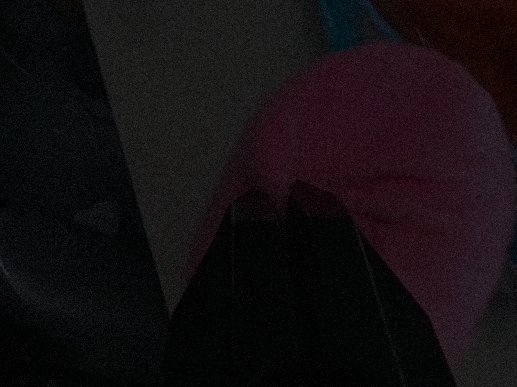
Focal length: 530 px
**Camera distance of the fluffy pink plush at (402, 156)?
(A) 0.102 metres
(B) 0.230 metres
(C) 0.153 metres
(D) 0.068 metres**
(A) 0.102 metres

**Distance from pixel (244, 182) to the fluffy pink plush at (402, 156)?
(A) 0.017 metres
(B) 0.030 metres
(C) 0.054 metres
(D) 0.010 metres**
(B) 0.030 metres

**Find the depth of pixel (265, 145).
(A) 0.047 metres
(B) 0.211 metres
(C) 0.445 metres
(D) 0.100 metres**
(D) 0.100 metres

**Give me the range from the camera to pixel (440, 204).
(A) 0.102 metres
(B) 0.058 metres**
(A) 0.102 metres

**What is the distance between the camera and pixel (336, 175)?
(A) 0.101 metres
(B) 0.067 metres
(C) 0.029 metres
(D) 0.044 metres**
(A) 0.101 metres

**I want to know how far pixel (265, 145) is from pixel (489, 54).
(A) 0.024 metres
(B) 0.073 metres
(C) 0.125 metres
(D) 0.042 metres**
(C) 0.125 metres

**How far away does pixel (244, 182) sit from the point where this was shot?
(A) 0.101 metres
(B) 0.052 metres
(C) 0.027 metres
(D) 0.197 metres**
(A) 0.101 metres

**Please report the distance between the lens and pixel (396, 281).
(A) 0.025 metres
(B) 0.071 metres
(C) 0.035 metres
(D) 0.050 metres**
(B) 0.071 metres

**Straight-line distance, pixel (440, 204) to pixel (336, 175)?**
0.021 metres.

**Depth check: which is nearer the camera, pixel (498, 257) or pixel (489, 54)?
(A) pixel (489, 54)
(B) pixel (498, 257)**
(B) pixel (498, 257)

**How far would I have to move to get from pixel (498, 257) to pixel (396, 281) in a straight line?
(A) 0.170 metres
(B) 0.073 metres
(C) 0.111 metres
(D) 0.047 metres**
(D) 0.047 metres

